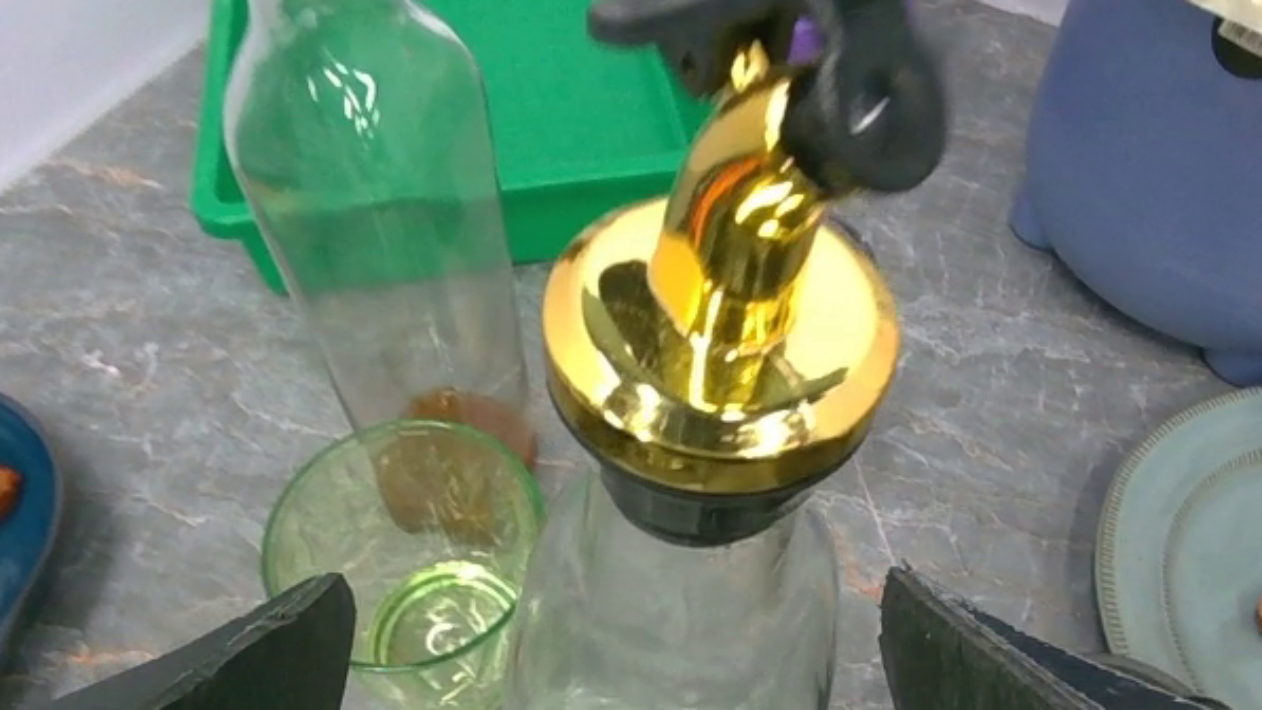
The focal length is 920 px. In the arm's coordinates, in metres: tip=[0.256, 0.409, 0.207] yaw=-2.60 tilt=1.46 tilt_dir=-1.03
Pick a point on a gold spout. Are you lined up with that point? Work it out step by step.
Gold spout: at (724, 381)
Going straight down, the gripper lands at: (612, 593)
Gap right in the picture ≈ 0.012 m
Gap up in the picture ≈ -0.013 m (as if seen from straight overhead; perspective puts the point's pixel above the landing spot)
Picture right, in the arm's axes = (cos(yaw), sin(yaw)) = (cos(-2.60), sin(-2.60)) = (-0.857, -0.516)
Picture up, in the arm's axes = (-sin(yaw), cos(yaw)) = (0.516, -0.857)
Move = gap right × picture right + gap up × picture up = 0.012 × (-0.857, -0.516) + (-0.013) × (0.516, -0.857) = (-0.017, 0.005) m
New position = tip + move = (0.256, 0.409) + (-0.017, 0.005) = (0.239, 0.414) m
Length of the move = √((-0.017)² + 0.005²) = 0.018 m
Lined up (within 0.02 m)? 0.018 < 0.02, so yes
